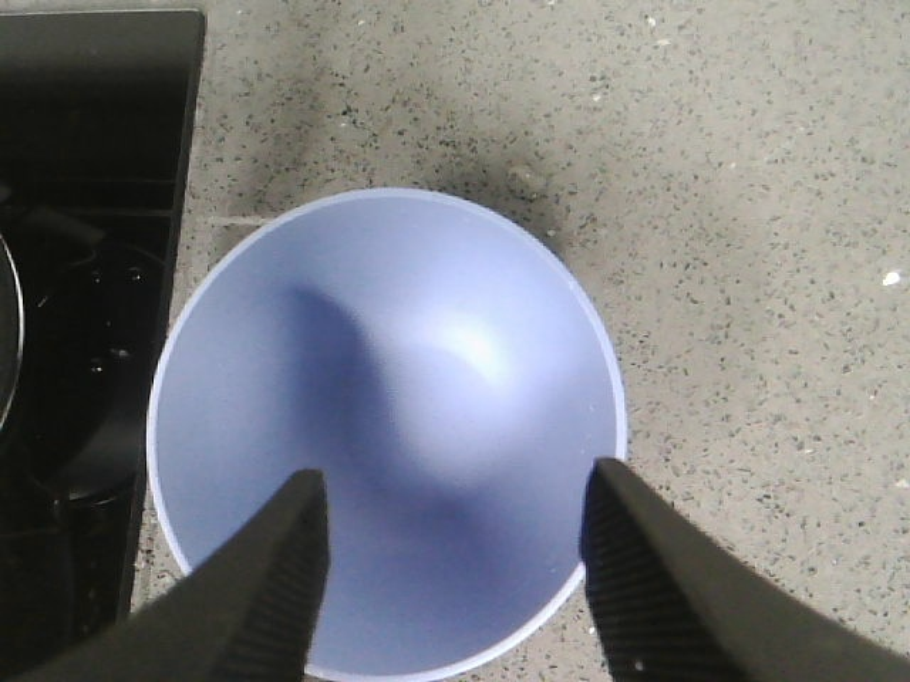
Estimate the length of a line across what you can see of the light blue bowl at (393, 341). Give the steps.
True span ≈ 14.7 cm
Edges: (206, 279), (578, 583)
Apparent span = √((578 - 206)² + (583 - 279)²) = 480 px
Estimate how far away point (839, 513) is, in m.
0.258
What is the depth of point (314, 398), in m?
0.278
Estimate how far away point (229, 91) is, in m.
0.322
